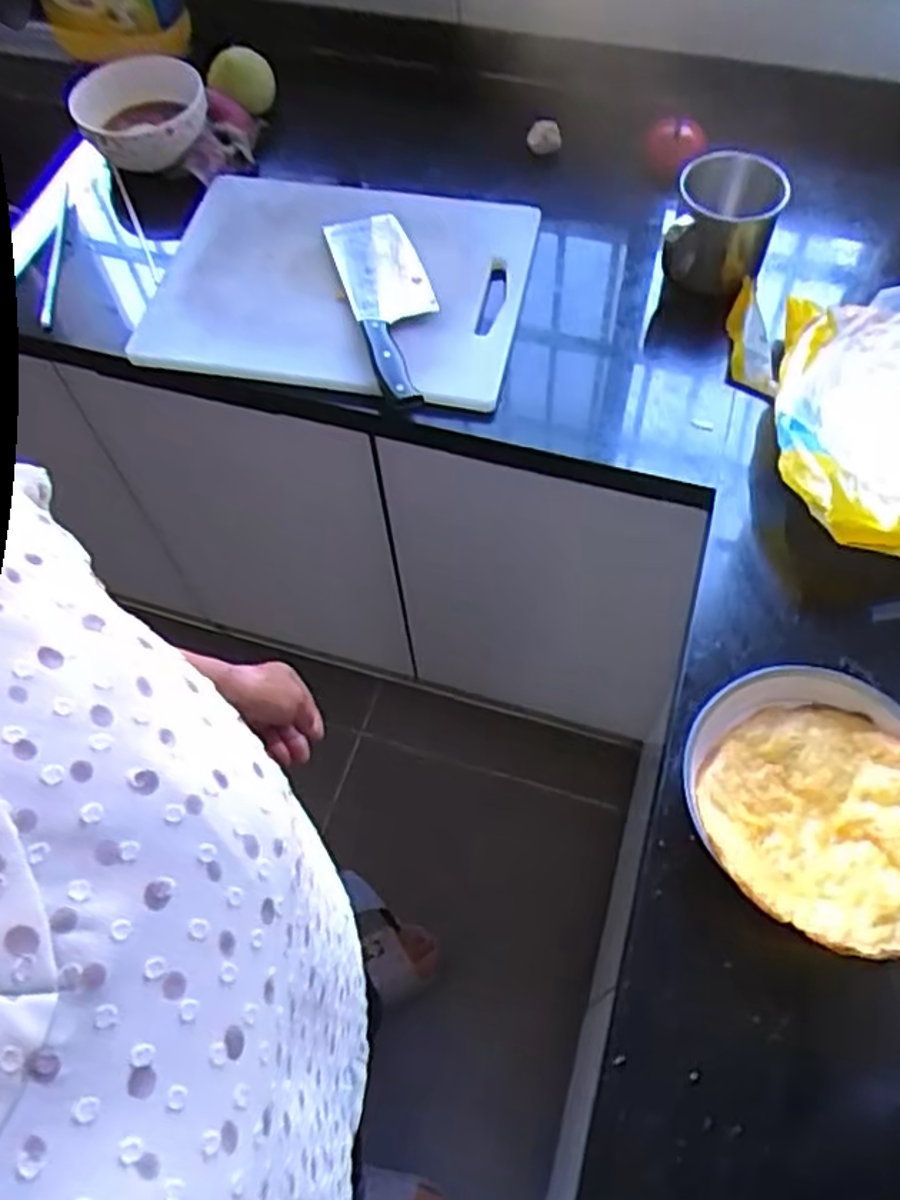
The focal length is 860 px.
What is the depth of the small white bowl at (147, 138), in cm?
94.5
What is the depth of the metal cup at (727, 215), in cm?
88.3
